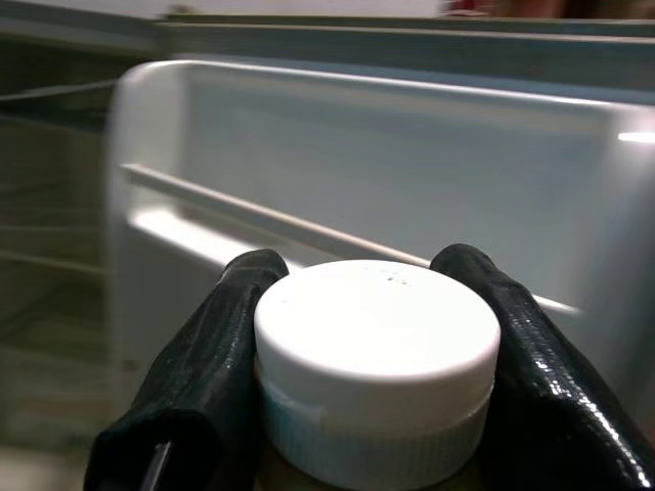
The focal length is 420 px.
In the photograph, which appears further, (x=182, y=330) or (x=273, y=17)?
(x=273, y=17)

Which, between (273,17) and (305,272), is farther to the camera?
(273,17)

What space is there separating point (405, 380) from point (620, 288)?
0.18 meters

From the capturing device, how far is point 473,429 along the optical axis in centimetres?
6.0

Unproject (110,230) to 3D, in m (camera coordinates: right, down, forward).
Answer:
(-0.192, -0.008, 0.361)

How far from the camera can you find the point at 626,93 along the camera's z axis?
0.728 feet

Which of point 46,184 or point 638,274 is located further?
point 46,184

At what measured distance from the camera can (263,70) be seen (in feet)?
1.08

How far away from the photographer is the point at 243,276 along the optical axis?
0.08 meters

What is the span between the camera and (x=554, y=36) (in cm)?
23.5

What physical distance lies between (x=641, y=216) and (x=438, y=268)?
136 millimetres

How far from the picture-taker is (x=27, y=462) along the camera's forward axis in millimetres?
859

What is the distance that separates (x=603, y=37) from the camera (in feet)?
0.73

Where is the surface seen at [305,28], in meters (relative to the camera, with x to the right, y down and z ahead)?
(-0.017, -0.165, 0.319)

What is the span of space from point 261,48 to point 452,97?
0.18 m

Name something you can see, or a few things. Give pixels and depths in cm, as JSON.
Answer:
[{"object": "bottle", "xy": [378, 358], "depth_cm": 5.6}]

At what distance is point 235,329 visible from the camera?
0.211 feet

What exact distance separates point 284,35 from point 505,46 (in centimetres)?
17.1
